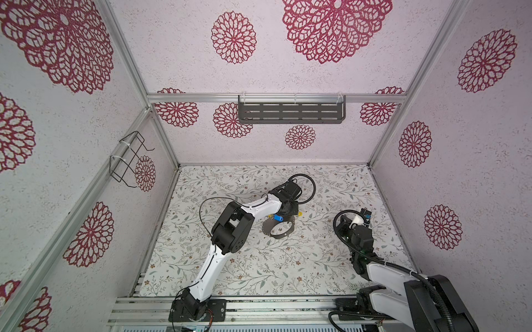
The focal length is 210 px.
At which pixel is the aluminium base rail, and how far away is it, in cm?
(135, 311), 76.9 cm
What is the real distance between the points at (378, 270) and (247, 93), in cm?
85.6
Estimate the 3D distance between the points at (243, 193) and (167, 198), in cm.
42.6
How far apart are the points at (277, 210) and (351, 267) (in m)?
0.419
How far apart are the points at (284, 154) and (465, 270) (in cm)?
91.4
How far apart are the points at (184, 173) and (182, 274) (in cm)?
57.4
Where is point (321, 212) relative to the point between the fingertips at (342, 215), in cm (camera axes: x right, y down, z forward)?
-5.5, 0.3, 13.7
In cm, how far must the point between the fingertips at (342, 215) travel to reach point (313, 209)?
17.2
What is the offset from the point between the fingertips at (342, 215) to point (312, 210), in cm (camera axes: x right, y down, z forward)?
-9.5, -0.3, 14.4
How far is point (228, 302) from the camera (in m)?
0.787
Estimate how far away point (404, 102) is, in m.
0.953
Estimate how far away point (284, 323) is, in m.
0.733
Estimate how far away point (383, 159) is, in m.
1.184
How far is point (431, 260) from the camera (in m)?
0.828
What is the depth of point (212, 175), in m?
1.189
